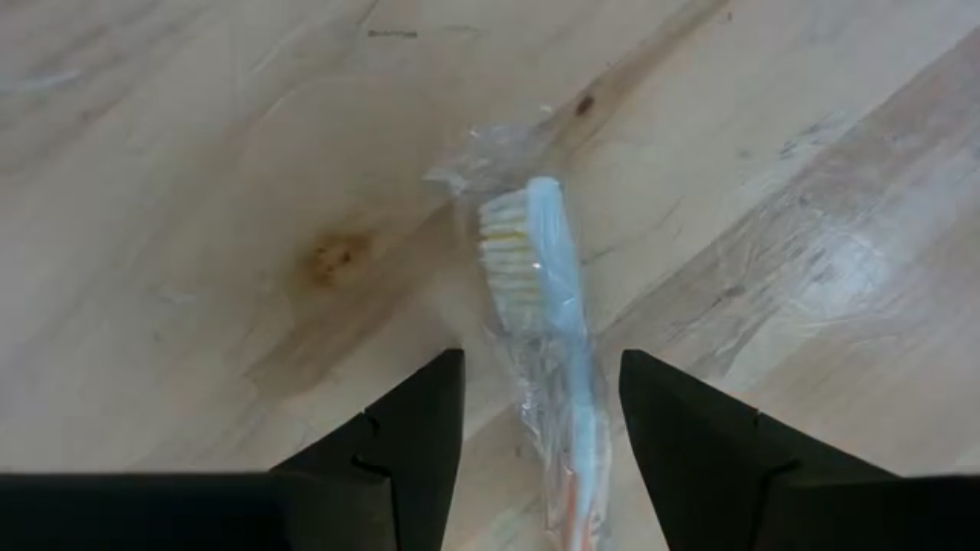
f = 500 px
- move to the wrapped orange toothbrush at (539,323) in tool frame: 1 millimetre to the left, then 13 millimetres up, then 5 millimetres back
